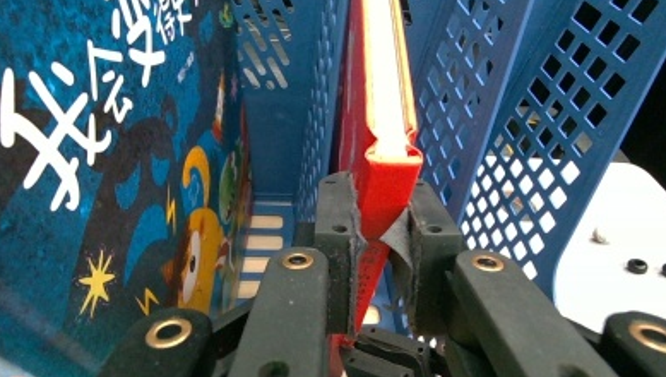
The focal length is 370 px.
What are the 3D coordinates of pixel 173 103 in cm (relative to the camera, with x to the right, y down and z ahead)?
(-6.5, -3.5, 15.2)

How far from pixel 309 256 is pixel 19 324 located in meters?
0.06

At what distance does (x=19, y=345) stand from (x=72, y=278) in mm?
18

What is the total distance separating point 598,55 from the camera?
0.715 feet

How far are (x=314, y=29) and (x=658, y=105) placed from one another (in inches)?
56.82

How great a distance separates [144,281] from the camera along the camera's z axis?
0.440 feet

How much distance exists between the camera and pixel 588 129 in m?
0.23

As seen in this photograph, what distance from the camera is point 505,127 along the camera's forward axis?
11.93 inches

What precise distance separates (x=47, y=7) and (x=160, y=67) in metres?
0.06

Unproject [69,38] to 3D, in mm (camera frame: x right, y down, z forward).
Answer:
(-62, -35, 88)

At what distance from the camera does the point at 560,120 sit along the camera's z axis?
0.811ft

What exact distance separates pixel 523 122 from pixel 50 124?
291mm

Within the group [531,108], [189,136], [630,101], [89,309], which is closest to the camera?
[89,309]

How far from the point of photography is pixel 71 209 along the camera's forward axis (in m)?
0.09

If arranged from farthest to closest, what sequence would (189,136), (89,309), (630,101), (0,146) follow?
(630,101) → (189,136) → (89,309) → (0,146)

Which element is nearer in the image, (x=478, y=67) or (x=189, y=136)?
(x=189, y=136)

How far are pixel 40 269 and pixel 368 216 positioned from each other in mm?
75

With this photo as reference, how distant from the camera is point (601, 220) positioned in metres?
0.44

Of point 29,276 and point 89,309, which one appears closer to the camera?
point 29,276

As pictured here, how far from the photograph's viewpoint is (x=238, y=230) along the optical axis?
0.30 metres

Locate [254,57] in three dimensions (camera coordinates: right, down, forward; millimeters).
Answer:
(-55, -92, 262)

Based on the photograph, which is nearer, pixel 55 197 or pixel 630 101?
pixel 55 197

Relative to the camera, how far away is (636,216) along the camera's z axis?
0.45 m
